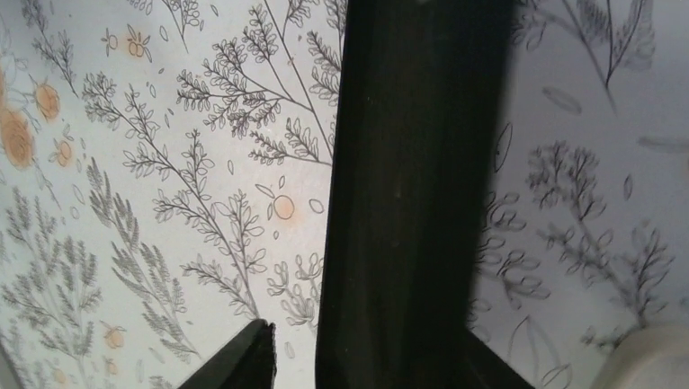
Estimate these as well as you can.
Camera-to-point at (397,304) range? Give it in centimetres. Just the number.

12.5

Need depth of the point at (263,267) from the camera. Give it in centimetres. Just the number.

15.2

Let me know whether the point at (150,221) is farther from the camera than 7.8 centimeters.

yes

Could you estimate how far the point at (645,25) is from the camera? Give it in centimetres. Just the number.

9.3

